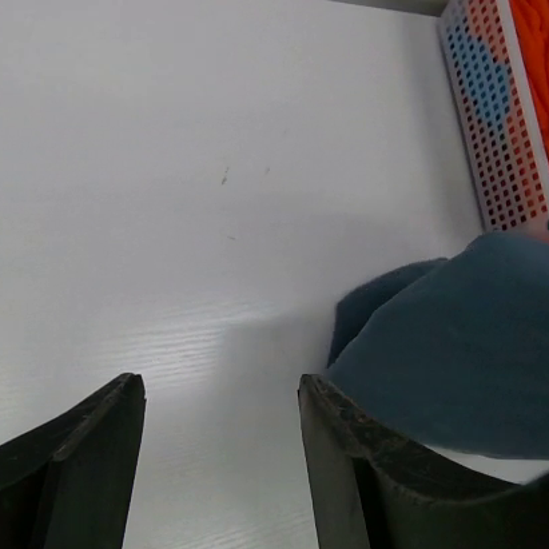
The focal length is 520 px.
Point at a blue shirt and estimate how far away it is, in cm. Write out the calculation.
Location: (518, 361)
Edges: (494, 233), (494, 457)
Apparent span = 457 − 233 = 224 px
Actual span ≈ 13.3 cm
Depth = focal length × actual span ÷ apparent span = 520 × 13.3 ÷ 224 = 30.9 cm
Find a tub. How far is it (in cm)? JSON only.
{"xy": [489, 134], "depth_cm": 52.0}
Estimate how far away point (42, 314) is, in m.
0.372
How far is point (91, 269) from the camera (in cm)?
39.1
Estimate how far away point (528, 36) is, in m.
0.468
